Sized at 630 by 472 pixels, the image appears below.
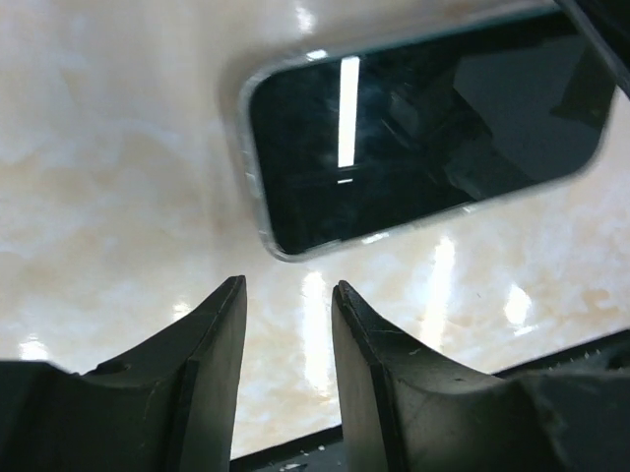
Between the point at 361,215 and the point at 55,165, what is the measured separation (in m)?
0.108

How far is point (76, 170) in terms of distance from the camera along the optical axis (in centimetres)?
12.9

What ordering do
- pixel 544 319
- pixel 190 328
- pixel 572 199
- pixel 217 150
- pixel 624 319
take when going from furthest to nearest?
pixel 624 319
pixel 544 319
pixel 572 199
pixel 217 150
pixel 190 328

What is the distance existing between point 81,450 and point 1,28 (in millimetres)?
117

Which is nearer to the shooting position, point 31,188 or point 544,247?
point 31,188

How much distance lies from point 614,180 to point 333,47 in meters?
0.176

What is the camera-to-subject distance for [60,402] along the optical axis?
0.034 meters

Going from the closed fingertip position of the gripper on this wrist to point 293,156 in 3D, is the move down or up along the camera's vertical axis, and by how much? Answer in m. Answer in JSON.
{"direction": "up", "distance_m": 0.047}

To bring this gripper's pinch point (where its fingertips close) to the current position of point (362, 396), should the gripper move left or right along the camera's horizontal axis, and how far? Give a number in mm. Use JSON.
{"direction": "right", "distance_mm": 20}

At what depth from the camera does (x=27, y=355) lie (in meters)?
0.154

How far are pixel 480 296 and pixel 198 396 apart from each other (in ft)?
0.656

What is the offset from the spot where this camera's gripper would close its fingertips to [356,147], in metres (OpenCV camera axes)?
(0.025, -0.051, 0.004)

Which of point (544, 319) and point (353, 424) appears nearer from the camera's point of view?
point (353, 424)

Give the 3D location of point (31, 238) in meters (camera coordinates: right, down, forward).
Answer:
(-0.094, 0.001, 0.134)

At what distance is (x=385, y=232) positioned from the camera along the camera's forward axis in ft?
0.588

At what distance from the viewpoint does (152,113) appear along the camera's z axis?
12.9cm

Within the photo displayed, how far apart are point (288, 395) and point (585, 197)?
0.605 feet

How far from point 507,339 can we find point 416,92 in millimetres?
183

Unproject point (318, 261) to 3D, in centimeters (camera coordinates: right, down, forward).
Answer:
(0.1, 1.1, 18.3)

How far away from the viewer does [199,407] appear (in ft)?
0.235

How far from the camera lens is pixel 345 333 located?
0.372 ft

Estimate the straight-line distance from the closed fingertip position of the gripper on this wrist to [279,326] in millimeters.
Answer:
51

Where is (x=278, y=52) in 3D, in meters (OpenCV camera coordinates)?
(-0.012, -0.059, 0.135)

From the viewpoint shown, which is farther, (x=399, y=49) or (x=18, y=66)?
(x=399, y=49)

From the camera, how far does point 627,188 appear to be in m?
0.236

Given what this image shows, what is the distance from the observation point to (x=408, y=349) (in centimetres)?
8.8

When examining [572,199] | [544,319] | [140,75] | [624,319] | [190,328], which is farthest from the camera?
[624,319]
